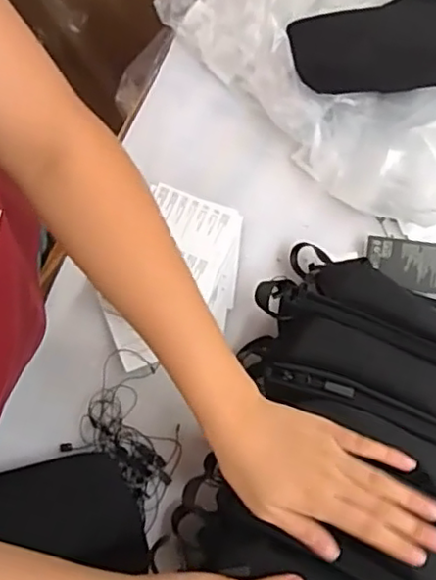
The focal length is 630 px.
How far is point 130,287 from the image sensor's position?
1.359 feet

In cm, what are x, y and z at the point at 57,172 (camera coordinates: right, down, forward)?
(-9.6, -6.9, 37.8)

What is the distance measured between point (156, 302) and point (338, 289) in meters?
0.208

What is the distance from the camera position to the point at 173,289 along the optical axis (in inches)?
16.52

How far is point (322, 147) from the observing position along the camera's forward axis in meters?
0.639

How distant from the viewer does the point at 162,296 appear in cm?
41.5

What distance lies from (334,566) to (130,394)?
233 mm

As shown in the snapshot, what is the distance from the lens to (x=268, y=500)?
1.430 ft

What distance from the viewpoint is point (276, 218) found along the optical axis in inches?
25.38

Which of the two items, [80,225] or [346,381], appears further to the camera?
[346,381]

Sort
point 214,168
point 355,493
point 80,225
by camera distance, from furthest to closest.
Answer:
point 214,168 > point 355,493 > point 80,225

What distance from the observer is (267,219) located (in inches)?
25.40

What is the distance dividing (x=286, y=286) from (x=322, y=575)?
232 millimetres

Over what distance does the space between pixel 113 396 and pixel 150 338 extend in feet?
0.581

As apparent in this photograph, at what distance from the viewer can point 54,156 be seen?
1.216 feet

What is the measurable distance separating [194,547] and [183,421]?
10.9 cm

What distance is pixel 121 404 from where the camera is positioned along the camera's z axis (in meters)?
0.578

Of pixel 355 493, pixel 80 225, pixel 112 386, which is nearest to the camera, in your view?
pixel 80 225

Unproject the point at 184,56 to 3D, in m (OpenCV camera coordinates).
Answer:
(-0.037, -0.260, 0.711)

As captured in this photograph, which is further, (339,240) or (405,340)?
(339,240)

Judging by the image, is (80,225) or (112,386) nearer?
(80,225)

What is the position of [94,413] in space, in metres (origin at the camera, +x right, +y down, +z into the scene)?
(-0.113, 0.115, 0.573)

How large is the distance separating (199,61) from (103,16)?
0.528 m
